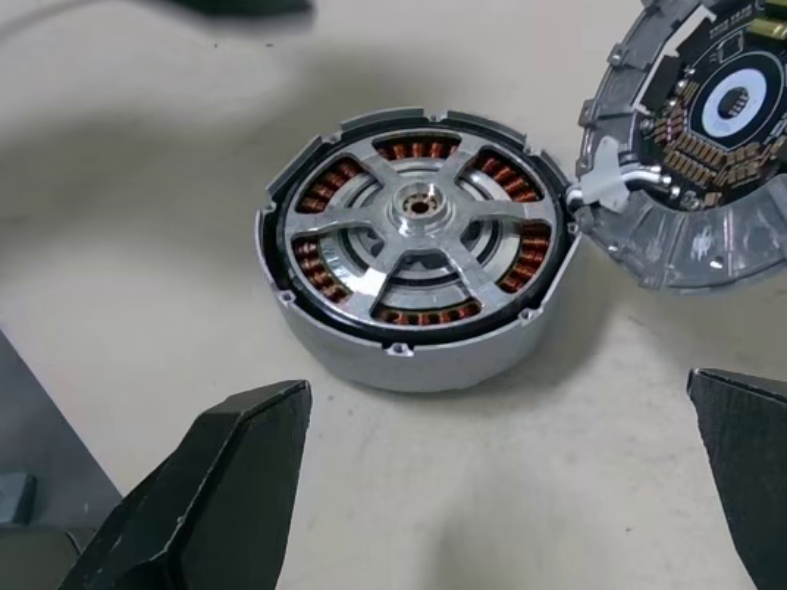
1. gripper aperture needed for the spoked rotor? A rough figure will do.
87 mm wide.
